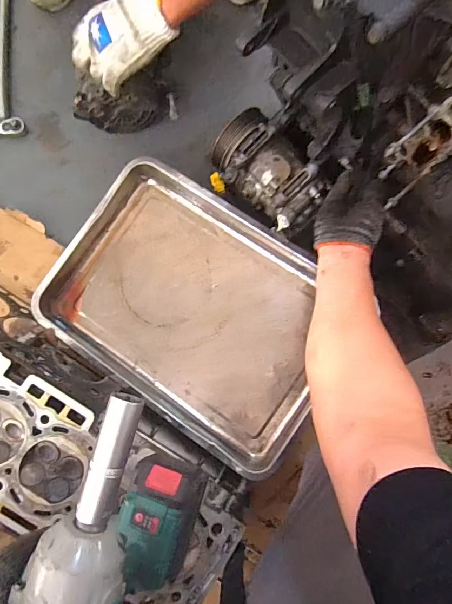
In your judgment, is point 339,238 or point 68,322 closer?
point 339,238

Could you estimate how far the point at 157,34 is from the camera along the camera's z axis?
535mm

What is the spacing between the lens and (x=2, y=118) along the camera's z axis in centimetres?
71.5

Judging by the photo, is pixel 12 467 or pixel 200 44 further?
pixel 200 44

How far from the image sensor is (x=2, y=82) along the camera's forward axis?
2.412 ft

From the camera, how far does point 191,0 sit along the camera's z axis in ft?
1.689

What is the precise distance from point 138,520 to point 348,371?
0.829 ft

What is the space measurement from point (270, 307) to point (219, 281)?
0.332 ft

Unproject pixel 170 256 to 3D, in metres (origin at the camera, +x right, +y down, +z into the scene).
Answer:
(-0.103, -0.080, 0.694)

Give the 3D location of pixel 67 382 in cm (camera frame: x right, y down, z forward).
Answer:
(-22.8, 11.7, 52.9)

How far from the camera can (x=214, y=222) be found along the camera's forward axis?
691 millimetres

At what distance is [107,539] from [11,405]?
13.55 inches

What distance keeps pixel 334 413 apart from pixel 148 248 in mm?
460

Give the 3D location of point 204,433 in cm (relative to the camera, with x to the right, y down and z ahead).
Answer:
(-3.6, 21.8, 61.4)

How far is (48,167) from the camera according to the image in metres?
0.745

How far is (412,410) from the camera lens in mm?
352

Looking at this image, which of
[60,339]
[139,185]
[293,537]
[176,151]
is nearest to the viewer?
[293,537]

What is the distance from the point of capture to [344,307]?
1.432 ft

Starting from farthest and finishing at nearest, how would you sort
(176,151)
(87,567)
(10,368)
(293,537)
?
1. (176,151)
2. (10,368)
3. (293,537)
4. (87,567)

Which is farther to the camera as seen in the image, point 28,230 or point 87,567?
point 28,230

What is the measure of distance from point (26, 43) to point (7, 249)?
42.0cm

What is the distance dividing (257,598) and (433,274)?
1.735ft

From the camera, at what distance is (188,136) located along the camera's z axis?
79.8 centimetres
